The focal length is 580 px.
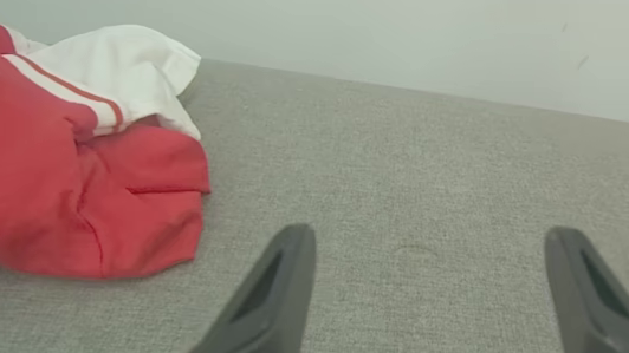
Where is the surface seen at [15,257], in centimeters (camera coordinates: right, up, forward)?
(-11.8, -3.3, 24.6)

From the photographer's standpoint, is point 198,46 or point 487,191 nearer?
point 487,191

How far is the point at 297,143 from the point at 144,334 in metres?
0.17

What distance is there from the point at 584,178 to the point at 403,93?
172mm

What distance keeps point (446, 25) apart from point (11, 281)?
1.707ft

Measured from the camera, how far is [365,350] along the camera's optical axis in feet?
0.75

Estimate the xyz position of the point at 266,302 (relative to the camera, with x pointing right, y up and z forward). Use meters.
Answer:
(-0.007, -0.019, 0.088)

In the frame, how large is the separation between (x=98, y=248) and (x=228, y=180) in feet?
0.30

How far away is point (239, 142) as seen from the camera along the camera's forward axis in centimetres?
36.4

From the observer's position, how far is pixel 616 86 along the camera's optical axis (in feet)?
2.13

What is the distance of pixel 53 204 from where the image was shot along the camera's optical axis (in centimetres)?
24.3

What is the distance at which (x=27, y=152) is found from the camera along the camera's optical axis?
0.830 ft

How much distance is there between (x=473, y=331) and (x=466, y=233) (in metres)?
0.07

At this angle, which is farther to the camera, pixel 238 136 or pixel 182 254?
pixel 238 136

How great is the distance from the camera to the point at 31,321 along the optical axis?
9.49 inches

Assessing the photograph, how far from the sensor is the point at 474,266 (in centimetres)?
27.1

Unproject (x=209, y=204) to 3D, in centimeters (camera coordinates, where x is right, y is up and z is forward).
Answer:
(-5.2, -1.5, 30.6)

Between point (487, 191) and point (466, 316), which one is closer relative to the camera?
point (466, 316)

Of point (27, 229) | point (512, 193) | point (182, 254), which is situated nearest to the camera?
point (27, 229)

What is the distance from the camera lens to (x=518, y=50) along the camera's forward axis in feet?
2.11

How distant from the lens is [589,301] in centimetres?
7.8

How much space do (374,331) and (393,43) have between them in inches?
18.87

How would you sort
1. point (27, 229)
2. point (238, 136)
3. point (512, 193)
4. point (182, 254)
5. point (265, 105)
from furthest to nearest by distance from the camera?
point (265, 105)
point (238, 136)
point (512, 193)
point (182, 254)
point (27, 229)
